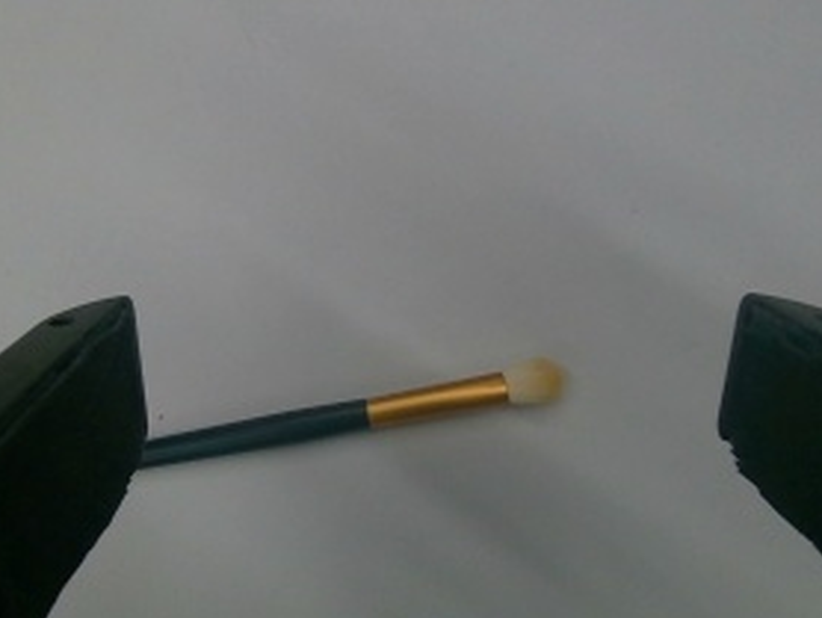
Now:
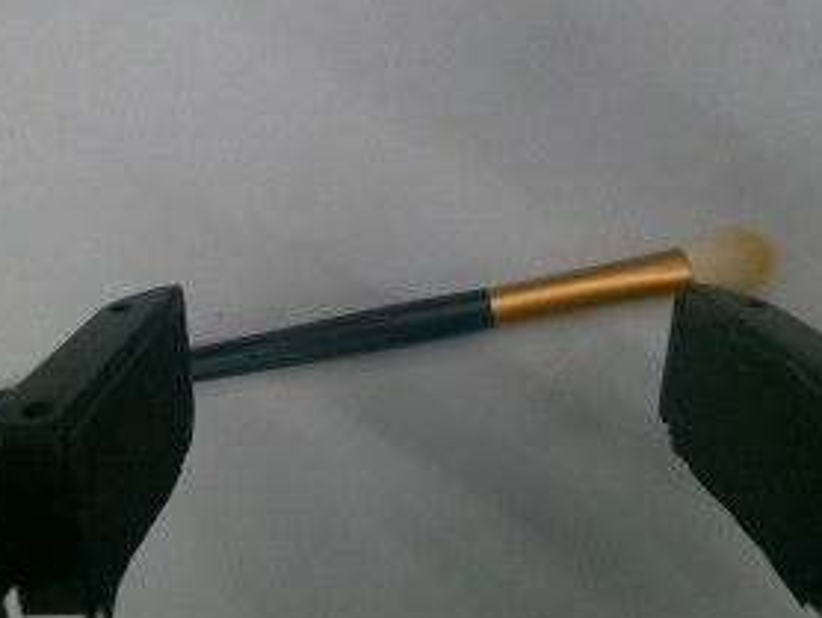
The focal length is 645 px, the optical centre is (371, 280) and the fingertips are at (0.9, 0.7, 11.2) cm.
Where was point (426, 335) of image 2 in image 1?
[318, 433]
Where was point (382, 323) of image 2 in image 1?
[283, 424]
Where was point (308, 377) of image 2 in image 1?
[224, 467]
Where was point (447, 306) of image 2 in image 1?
[334, 410]
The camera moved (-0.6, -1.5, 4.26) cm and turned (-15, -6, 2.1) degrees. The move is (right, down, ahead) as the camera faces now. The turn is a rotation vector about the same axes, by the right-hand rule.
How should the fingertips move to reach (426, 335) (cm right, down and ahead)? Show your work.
Match in image 1: (318, 433)
Lens distortion: small
Corrected for the turn = (318, 433) rotated by (15, 6, -2.1) degrees = (389, 262)
Parallax in y = 262 - 335 = -73 px
Pixels from centre = 262 - 280 = -18 px
Depth = (focal length * move down - pixels from centre * move ahead) / parallax = (645 * (-1.5) - (-18) * 4.26) / (-73) = (-967.5 - (-76.68)) / (-73) = -890.82 / (-73) = 12.2 cm
Right of the camera = (x - centre x) * depth / focal length = (426 - 371) * 12.2 / 645 = 1.0 cm
Down from the camera = (y - centre y) * depth / focal length = (335 - 280) * 12.2 / 645 = 1.0 cm
Offset = (right, down, depth) - fingertips = (1.0, 1.0, 12.2) - (0.9, 0.7, 11.2) = (0.1, 0.3, 1.0) cm
Between the fingers? maybe
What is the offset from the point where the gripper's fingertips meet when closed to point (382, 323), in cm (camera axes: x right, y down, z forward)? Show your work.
Match in image 1: (283, 424)
Lens distortion: small
Corrected for the turn = (283, 424) rotated by (15, 6, -2.1) degrees = (355, 254)
Parallax in y = 254 - 323 = -69 px
Pixels from centre = 254 - 280 = -26 px
Depth = (focal length * move down - pixels from centre * move ahead) / parallax = (645 * (-1.5) - (-26) * 4.26) / (-69) = (-967.5 - (-110.76)) / (-69) = -856.74 / (-69) = 12.4 cm
Right of the camera = (x - centre x) * depth / focal length = (382 - 371) * 12.4 / 645 = 0.2 cm
Down from the camera = (y - centre y) * depth / focal length = (323 - 280) * 12.4 / 645 = 0.8 cm
Offset = (right, down, depth) - fingertips = (0.2, 0.8, 12.4) - (0.9, 0.7, 11.2) = (-0.7, 0.1, 1.2) cm
Between the fingers? maybe
